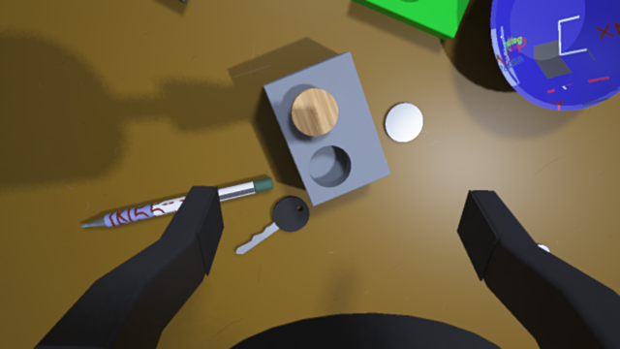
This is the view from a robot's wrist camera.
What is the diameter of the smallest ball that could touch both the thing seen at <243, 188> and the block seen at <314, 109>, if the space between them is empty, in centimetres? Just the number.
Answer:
1.8
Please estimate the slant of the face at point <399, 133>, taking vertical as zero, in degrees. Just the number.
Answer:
90
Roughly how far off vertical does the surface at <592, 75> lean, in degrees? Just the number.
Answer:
45
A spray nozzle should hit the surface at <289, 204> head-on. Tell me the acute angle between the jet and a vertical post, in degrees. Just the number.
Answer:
1
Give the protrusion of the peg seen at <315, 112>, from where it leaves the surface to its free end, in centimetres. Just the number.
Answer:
0.7
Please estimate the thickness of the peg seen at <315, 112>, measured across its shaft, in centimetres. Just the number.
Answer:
2.5
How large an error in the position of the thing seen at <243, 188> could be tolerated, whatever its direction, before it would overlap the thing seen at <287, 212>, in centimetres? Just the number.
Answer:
1.0
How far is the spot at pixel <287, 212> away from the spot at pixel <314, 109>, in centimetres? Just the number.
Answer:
8.0
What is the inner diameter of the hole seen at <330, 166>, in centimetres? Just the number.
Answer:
2.5
